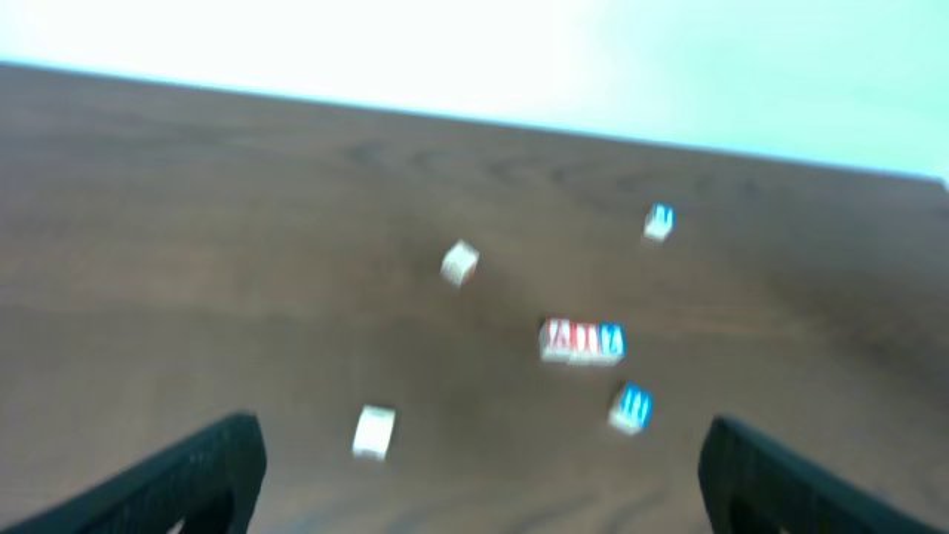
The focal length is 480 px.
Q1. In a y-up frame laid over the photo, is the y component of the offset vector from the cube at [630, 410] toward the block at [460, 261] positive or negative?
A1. Positive

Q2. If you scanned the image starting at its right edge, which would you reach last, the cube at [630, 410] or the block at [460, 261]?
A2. The block

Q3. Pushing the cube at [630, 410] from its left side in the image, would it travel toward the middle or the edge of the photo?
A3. The edge

